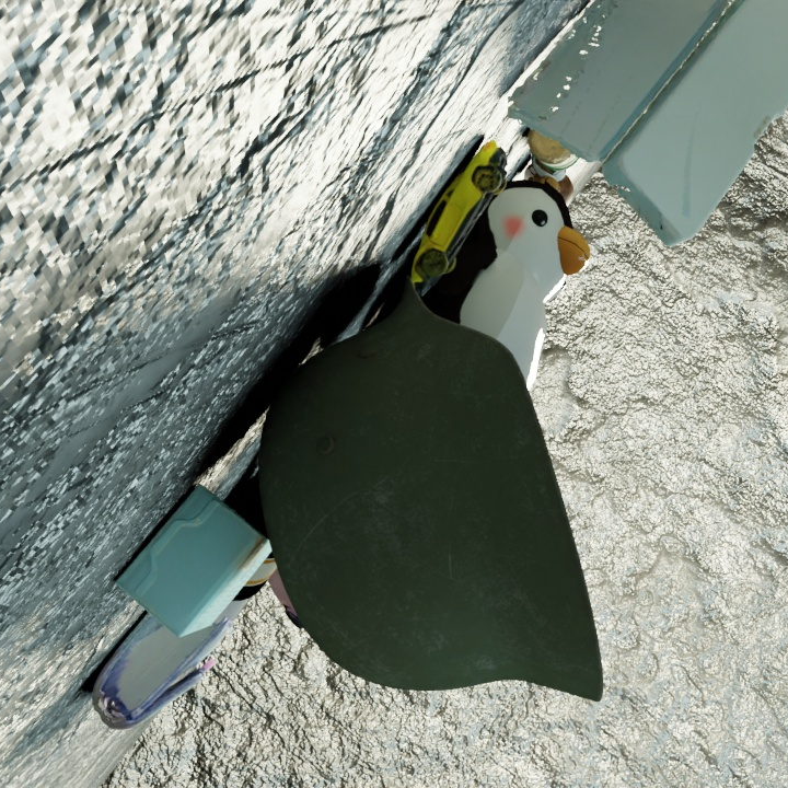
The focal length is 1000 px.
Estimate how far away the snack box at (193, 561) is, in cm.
64.2
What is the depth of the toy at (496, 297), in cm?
76.5
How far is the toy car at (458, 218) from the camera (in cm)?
63.4
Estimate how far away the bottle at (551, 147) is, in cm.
82.3
